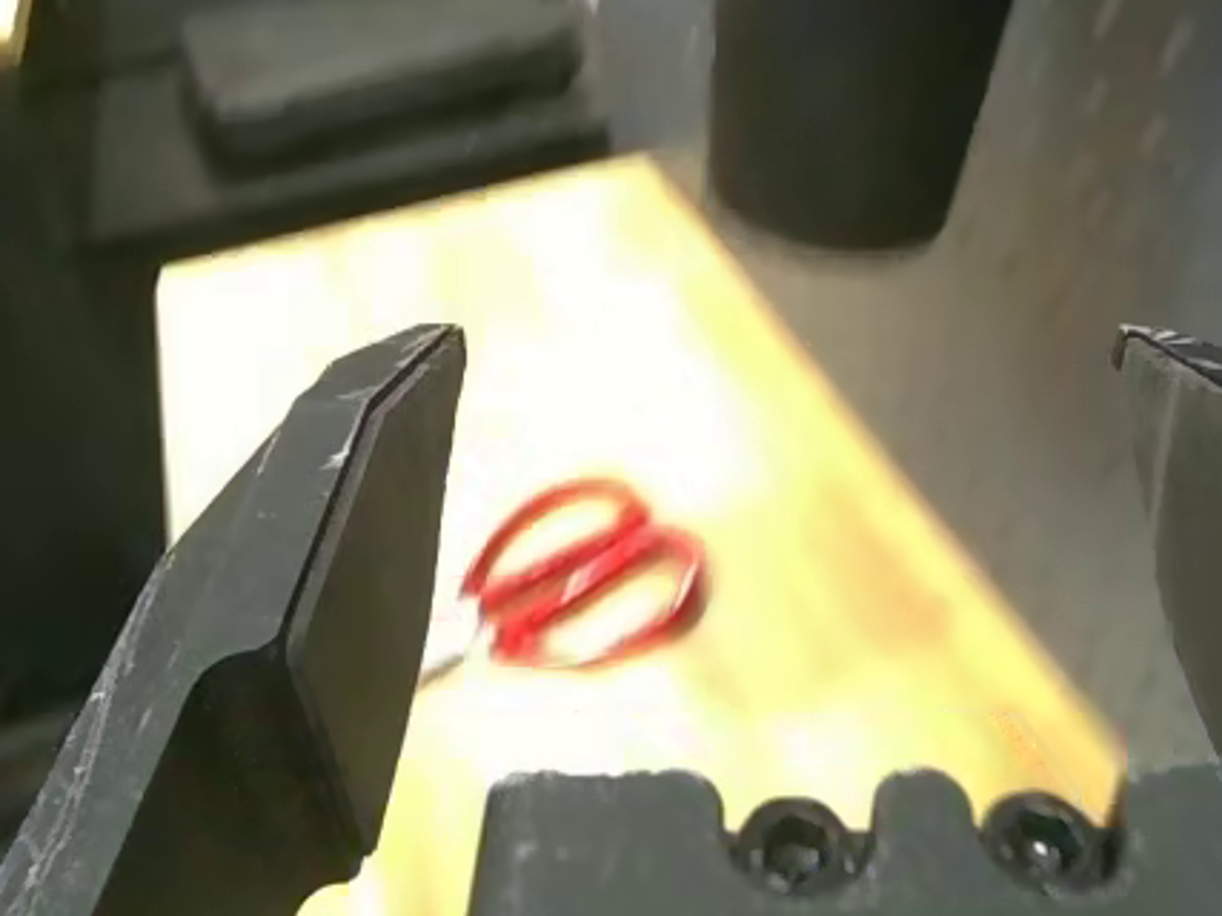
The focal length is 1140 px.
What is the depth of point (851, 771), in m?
0.376
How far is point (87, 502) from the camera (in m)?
0.937
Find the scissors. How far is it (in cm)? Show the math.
Pixel: (502, 616)
Edge pixels: (462, 583), (704, 562)
Apparent size = √((704 − 462)² + (583 − 562)²) = 243 px
Real size ≈ 9.5 cm
Distance = focal length × real size ÷ apparent size = 1140 × 9.5 ÷ 243 = 44.6 cm
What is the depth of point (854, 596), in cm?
43.6
